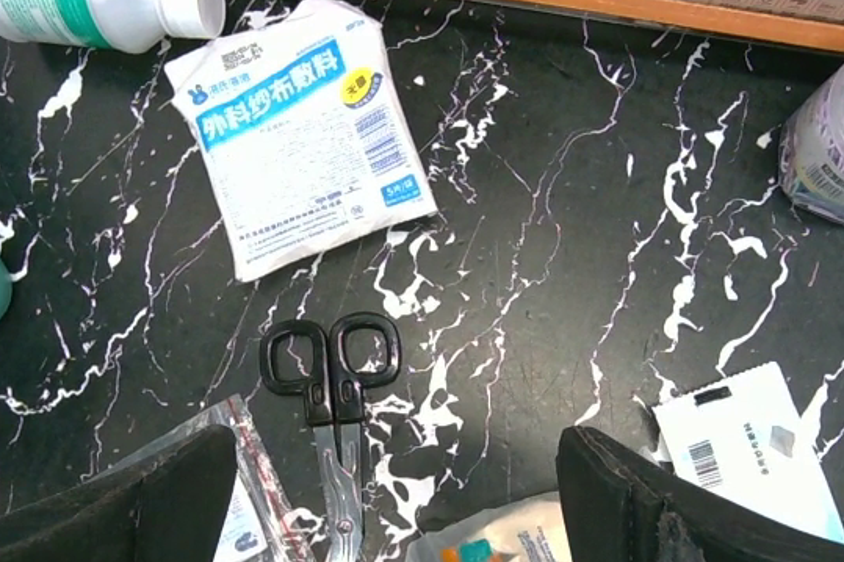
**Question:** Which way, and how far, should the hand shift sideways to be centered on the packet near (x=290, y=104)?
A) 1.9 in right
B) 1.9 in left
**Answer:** B

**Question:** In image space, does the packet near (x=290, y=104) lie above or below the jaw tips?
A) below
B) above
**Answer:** B

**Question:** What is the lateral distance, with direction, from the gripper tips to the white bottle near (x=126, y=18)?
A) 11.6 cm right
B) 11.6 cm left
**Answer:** B

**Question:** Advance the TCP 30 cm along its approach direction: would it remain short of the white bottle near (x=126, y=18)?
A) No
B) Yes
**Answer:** A

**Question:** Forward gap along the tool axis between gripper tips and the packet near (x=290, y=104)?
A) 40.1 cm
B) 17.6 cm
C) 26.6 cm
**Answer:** B

